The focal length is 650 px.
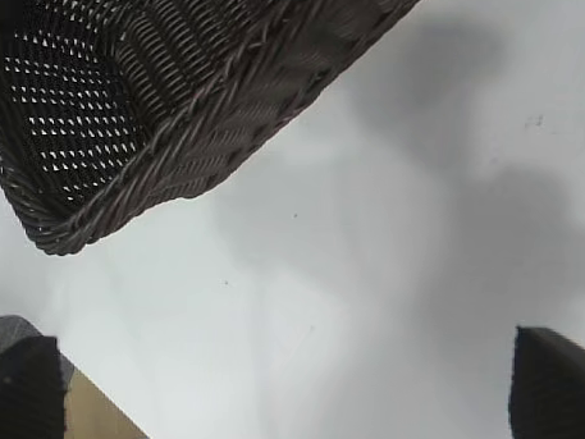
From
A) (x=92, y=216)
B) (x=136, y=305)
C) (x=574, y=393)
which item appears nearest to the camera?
(x=574, y=393)

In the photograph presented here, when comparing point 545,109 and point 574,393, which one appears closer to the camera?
point 574,393

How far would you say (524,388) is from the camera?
0.378ft

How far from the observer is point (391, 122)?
320 millimetres

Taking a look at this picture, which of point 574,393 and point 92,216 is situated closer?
point 574,393

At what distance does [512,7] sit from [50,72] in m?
0.236

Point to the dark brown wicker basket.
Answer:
[243,62]

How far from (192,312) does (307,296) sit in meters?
0.070

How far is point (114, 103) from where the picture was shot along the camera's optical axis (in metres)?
0.374

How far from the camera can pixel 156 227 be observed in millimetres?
376

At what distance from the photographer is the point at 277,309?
33.4cm

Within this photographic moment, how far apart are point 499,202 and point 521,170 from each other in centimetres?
1.6

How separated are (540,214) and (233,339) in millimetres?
162

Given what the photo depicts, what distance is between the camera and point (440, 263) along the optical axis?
0.300 metres

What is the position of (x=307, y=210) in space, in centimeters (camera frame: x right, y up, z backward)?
(0.8, 0.5, -33.5)

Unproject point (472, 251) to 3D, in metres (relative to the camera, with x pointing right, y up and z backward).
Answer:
(0.080, -0.014, -0.294)

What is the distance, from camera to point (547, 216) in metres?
0.282

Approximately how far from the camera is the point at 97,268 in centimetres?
39.2
